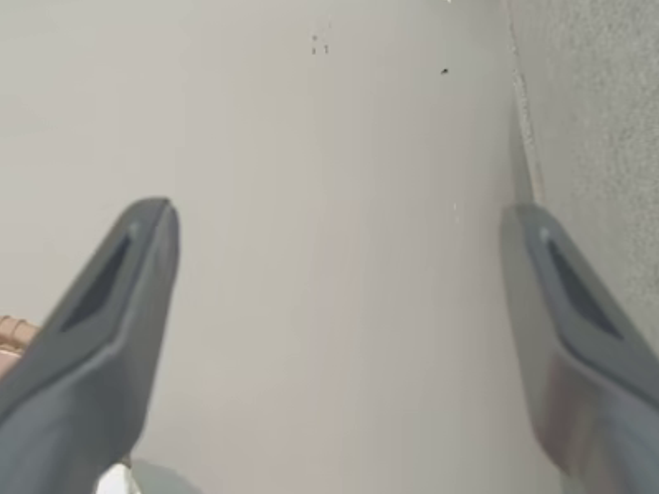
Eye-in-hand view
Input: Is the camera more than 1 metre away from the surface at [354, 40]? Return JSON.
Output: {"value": false}
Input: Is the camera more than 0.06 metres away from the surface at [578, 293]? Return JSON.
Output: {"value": true}
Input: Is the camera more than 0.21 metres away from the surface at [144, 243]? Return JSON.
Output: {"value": false}
